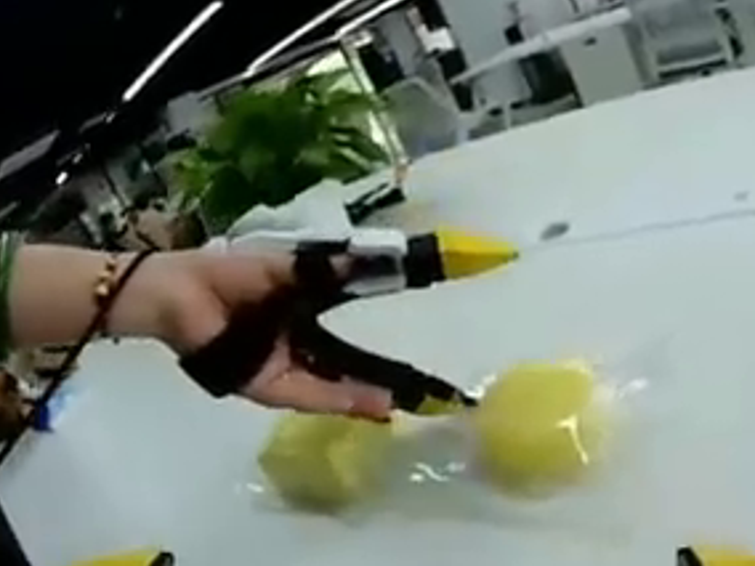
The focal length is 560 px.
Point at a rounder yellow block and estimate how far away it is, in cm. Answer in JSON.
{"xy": [543, 426], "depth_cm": 30.4}
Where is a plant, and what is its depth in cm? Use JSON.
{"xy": [277, 142], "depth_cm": 81.5}
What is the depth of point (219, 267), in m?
0.303
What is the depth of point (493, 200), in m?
0.820
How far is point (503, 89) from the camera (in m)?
4.119
